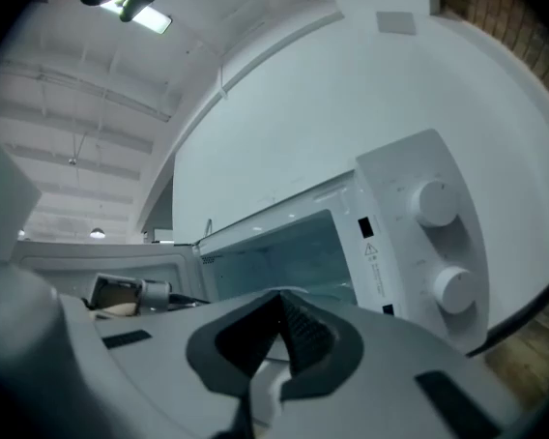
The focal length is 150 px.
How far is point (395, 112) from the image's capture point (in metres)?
0.37

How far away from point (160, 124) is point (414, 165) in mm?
3564

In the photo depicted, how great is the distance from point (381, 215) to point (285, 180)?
1.709 feet

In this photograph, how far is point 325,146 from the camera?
527mm

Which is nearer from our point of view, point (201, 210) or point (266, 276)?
point (266, 276)

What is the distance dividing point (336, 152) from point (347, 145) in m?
0.05

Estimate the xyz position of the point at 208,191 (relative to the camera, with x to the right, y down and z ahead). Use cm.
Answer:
(-46.1, -19.0, 96.4)

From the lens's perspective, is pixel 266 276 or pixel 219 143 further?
pixel 219 143

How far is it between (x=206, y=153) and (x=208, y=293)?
3.656 ft

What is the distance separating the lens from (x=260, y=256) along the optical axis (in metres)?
0.49

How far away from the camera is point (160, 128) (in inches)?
87.36

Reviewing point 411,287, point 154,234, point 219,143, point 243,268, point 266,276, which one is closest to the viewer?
point 411,287

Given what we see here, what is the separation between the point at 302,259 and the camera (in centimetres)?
46.3

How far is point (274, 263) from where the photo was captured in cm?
51.3

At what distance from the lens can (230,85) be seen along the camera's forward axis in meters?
1.01

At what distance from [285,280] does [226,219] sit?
0.50 m

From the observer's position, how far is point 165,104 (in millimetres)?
1738

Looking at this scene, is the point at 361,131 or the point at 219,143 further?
the point at 219,143

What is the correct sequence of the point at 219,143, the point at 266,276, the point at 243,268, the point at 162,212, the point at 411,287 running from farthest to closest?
the point at 162,212
the point at 219,143
the point at 266,276
the point at 243,268
the point at 411,287

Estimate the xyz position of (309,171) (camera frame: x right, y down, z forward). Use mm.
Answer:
(140, -192, 557)

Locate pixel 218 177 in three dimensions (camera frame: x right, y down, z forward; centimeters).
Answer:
(-36.5, -27.3, 90.8)

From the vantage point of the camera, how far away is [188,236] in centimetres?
107.4

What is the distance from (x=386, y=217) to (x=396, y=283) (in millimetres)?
73
